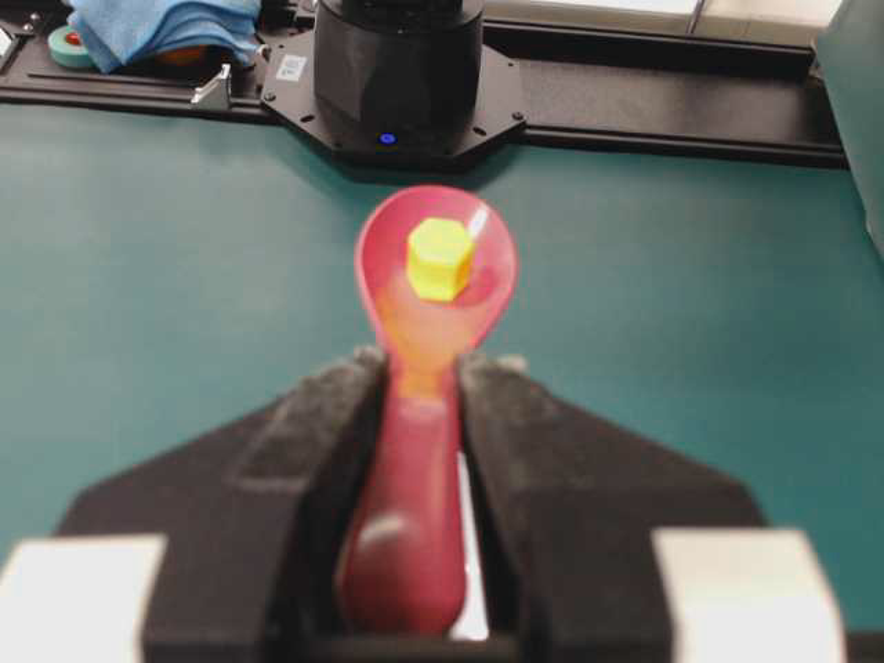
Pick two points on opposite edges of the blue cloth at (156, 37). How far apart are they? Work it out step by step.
Real span ≈ 13.7 cm
Endpoints: (80, 37), (254, 37)
Span in the image = 254 − 80 = 174 px
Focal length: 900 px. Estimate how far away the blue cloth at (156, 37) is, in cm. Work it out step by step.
Depth = focal length × real span ÷ span in the image = 900 × 13.7 ÷ 174 = 70.9 cm
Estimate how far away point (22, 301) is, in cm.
53.4
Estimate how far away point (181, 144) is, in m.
0.66
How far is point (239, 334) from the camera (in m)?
0.53
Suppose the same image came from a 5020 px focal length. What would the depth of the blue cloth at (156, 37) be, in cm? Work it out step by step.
Depth = focal length × real span ÷ span in the image = 5020 × 13.7 ÷ 174 = 395.3 cm
